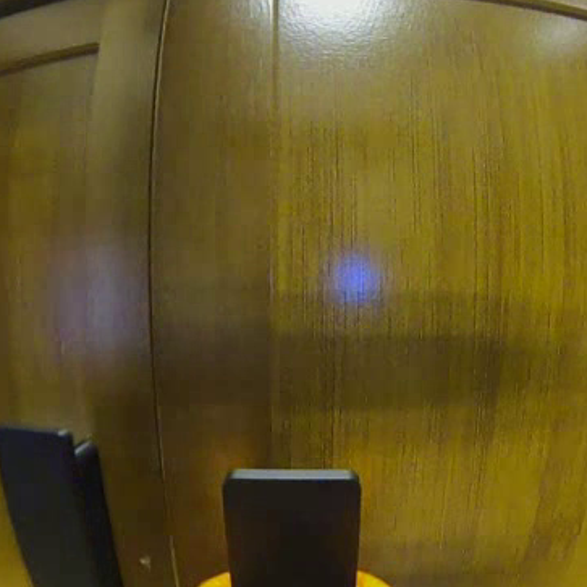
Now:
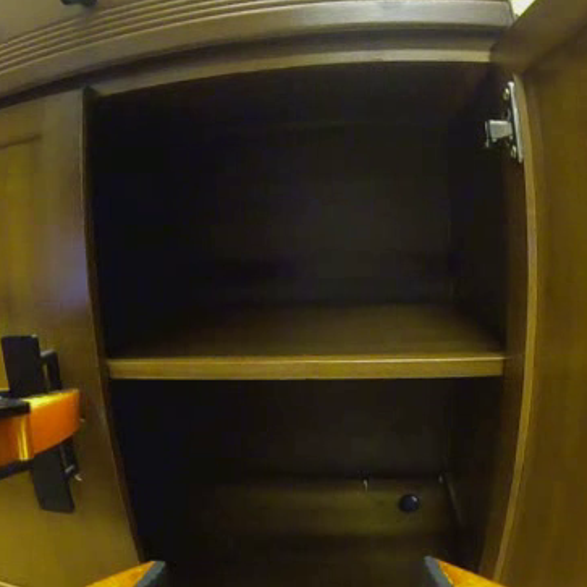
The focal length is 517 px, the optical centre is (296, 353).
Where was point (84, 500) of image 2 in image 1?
out of view
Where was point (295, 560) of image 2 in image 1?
out of view
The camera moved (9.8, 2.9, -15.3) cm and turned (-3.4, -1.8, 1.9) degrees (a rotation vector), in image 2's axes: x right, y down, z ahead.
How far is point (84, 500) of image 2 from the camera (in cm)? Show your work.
Match in image 1: out of view, so can't triangulate
Estimated depth ~ 36.1 cm
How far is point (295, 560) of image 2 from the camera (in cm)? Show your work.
Match in image 1: out of view, so can't triangulate
Estimated depth ~ 49.8 cm
